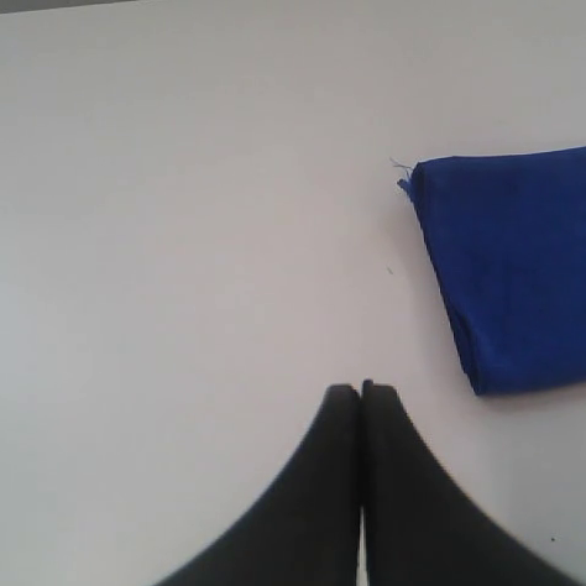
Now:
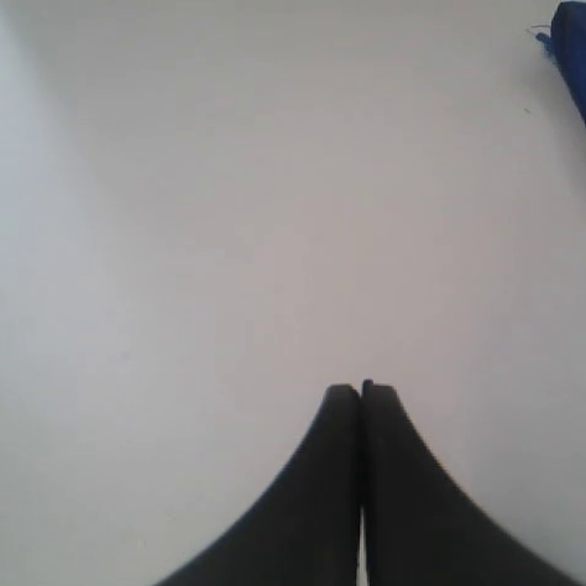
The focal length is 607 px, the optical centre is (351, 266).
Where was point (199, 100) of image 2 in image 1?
[62, 260]
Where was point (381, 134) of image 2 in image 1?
[255, 306]
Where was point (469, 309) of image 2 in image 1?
hidden
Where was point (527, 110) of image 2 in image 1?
[390, 271]
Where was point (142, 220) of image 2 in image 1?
[17, 447]
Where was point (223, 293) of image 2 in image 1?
[110, 543]
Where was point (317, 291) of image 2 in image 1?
[202, 531]
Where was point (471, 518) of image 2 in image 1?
on the gripper
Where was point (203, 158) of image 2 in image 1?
[74, 350]
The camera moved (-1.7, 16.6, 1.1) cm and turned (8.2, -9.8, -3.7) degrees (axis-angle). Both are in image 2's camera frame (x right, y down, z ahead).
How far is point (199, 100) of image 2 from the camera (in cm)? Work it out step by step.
In image 1: (62, 260)
Lens distortion: small
Corrected for the turn = (62, 260) rotated by (-8.2, 9.8, 3.7) degrees = (178, 331)
Disparity in y = 331 - 100 = 231 px
Pixels from centre = 331 - 266 = 65 px
Depth = (focal length · move down - pixels from centre · move ahead) / disparity = (607 · 16.6 - 65 · 1.1) / 231 = (10076.2 - 71.5) / 231 = 10004.7 / 231 = 43.3 cm
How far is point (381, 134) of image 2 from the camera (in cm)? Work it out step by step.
In image 1: (255, 306)
Lens distortion: small
Corrected for the turn = (255, 306) rotated by (-8.2, 9.8, 3.7) degrees = (354, 391)
Disparity in y = 391 - 134 = 257 px
Pixels from centre = 391 - 266 = 125 px
Depth = (focal length · move down - pixels from centre · move ahead) / disparity = (607 · 16.6 - 125 · 1.1) / 257 = (10076.2 - 137.5) / 257 = 9938.7 / 257 = 38.7 cm
